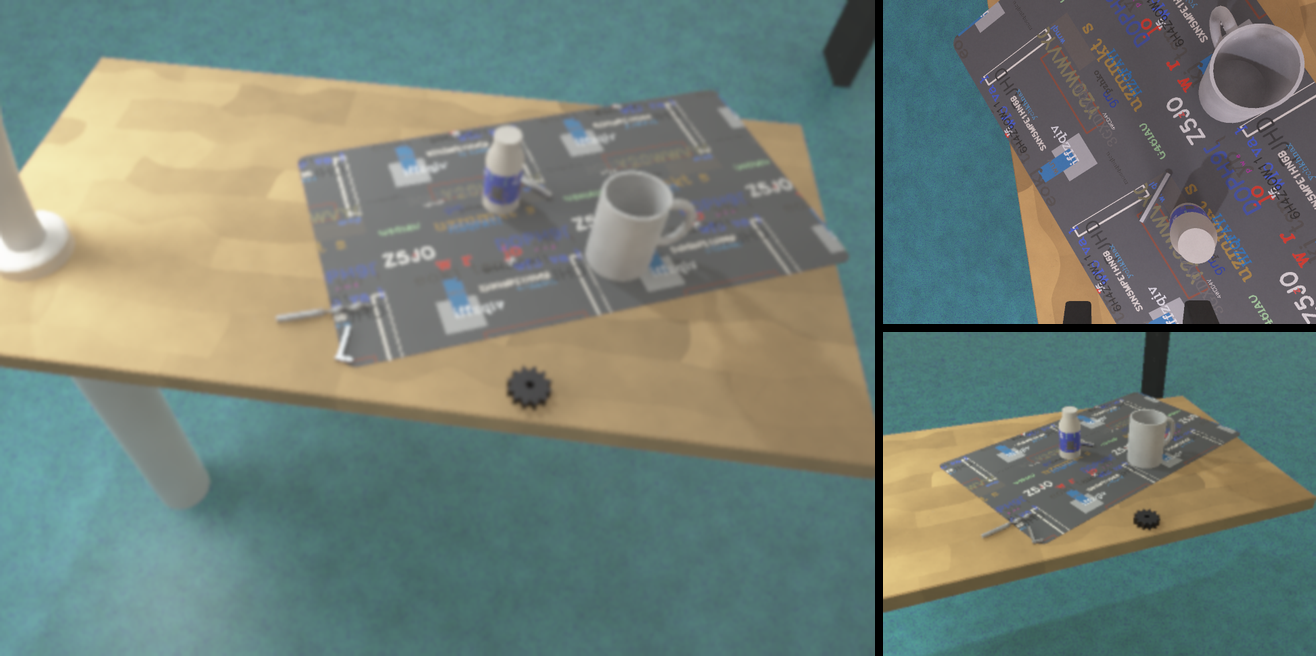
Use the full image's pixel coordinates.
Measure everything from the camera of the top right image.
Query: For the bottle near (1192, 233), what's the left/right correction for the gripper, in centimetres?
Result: Right by 6.6 centimetres
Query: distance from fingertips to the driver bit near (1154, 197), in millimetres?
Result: Around 267 millimetres
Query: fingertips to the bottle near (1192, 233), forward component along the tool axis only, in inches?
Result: Around 5.9 inches
